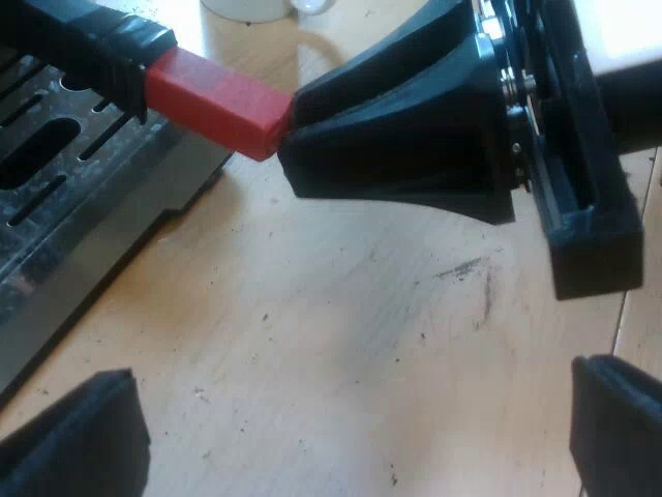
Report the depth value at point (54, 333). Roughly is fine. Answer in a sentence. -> It's about 0.31 m away.
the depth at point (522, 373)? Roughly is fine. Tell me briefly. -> About 0.33 m.
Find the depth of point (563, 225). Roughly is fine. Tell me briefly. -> 0.14 m.
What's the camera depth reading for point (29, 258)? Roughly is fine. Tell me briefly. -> Roughly 0.27 m.
